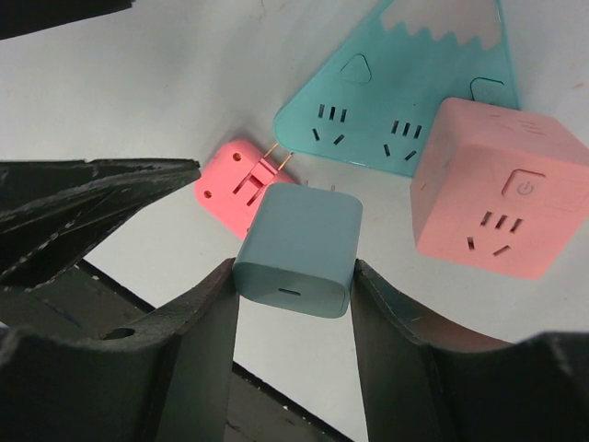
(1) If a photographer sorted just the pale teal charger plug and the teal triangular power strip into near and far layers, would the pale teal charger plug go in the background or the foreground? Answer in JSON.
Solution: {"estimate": "the foreground"}
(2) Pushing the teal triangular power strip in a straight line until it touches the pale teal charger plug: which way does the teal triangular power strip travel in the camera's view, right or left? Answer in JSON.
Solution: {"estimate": "left"}
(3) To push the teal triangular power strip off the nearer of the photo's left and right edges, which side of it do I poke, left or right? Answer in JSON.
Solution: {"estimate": "left"}
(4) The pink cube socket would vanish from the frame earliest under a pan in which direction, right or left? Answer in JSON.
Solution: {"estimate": "left"}
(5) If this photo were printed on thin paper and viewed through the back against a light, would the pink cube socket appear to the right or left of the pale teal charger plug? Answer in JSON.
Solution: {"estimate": "left"}
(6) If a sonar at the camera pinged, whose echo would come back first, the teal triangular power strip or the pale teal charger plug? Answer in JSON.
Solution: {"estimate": "the pale teal charger plug"}
